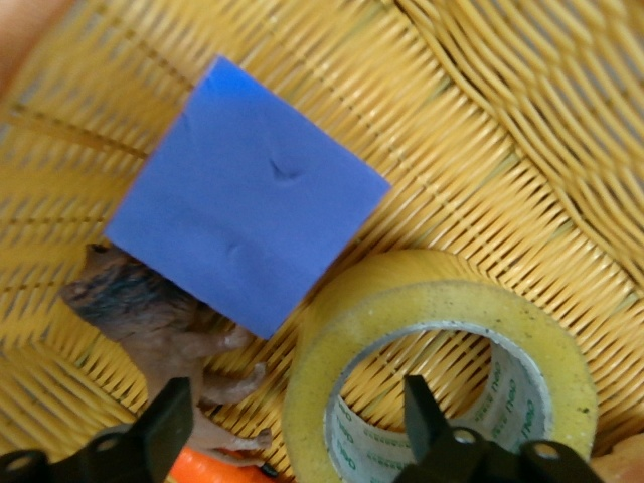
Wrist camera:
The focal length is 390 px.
Input: how far away is the purple block at pixel (247, 195) from the camera in this shot
(Unit: meters)
Output: Looks like 0.103 m.
Input: Which of the brown animal toy at pixel (162, 312) or the tape at pixel (444, 312) is the shorter distance from the camera?
Output: The tape is closer.
Input: I wonder if the yellow wicker tray at pixel (524, 122) is further away from the camera than the spot at (216, 78). (yes/no)
Output: yes
Input: Between the spot at (212, 413) and the spot at (222, 266), what's closest to the camera?
Output: the spot at (222, 266)
Input: What's the z-distance of the spot at (26, 57) from the camera in meters?
Output: Maybe 0.108 m.
Input: Any idea how far the spot at (222, 266) is from the brown animal toy at pixel (162, 312) in meters?
Output: About 0.062 m.
